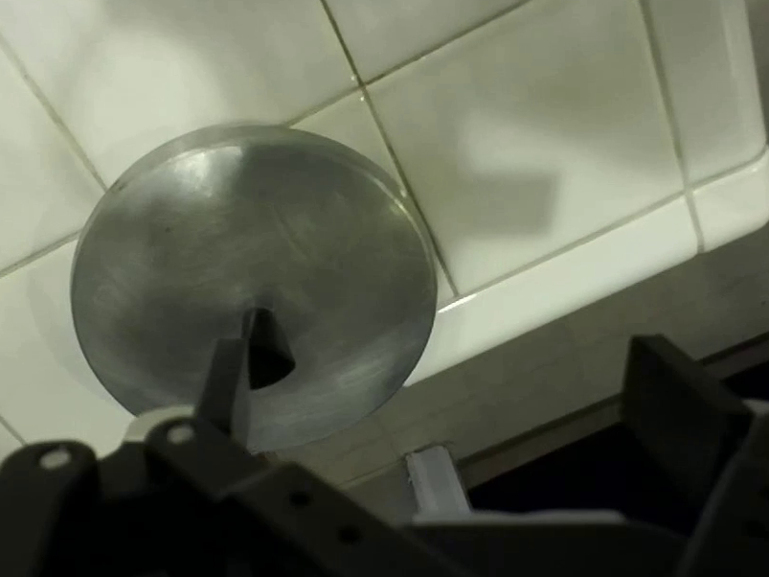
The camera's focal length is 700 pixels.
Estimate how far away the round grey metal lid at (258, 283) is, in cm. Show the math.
Actual size ≈ 14.8 cm
Endpoints: (84, 232), (428, 334)
Size in the image = √((428 - 84)² + (334 - 232)²) = 359 px
Depth = focal length × actual size / size in the image = 700 × 14.8 / 359 = 28.9 cm
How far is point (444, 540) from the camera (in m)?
0.09
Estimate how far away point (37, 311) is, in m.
0.31
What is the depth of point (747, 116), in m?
0.29
